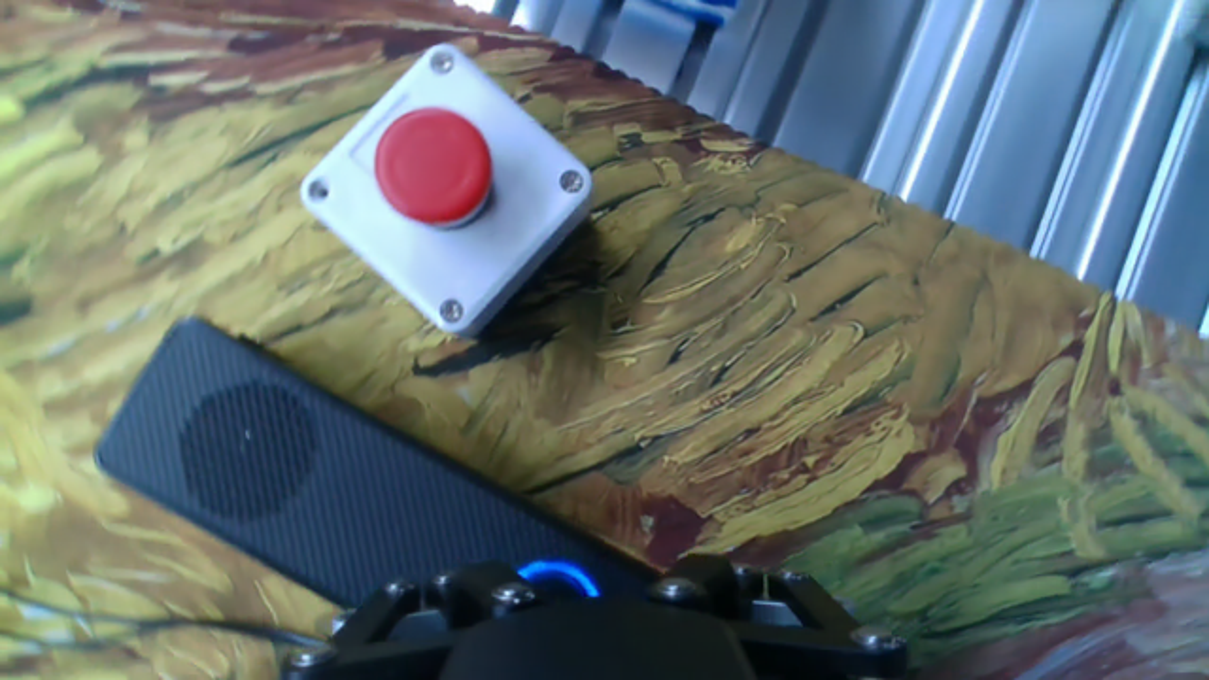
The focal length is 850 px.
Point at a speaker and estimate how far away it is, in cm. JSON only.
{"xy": [312, 482], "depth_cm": 28.2}
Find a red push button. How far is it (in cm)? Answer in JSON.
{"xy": [446, 184], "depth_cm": 24.6}
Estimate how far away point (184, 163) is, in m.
0.340
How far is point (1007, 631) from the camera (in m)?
0.336
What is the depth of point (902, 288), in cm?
34.5
